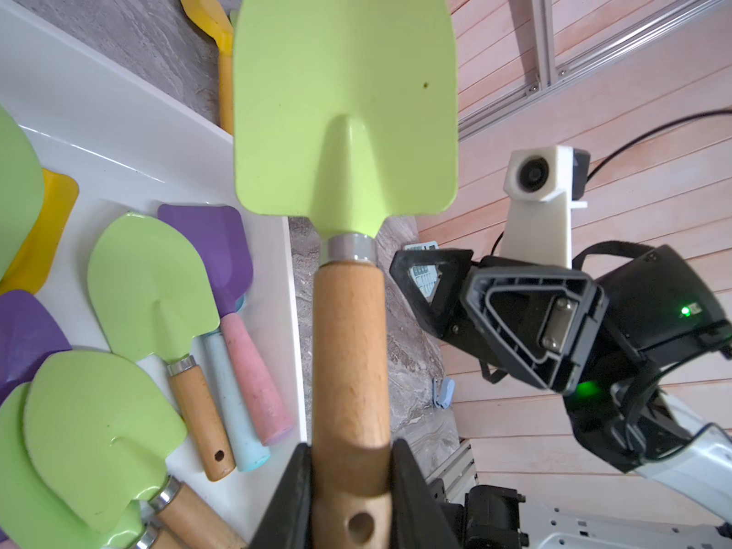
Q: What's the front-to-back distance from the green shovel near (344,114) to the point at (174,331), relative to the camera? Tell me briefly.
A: Just about 13.5 cm.
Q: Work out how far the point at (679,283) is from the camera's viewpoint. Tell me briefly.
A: About 20.6 cm from the camera.
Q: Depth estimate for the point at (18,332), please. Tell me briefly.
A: Estimated at 15.7 cm.
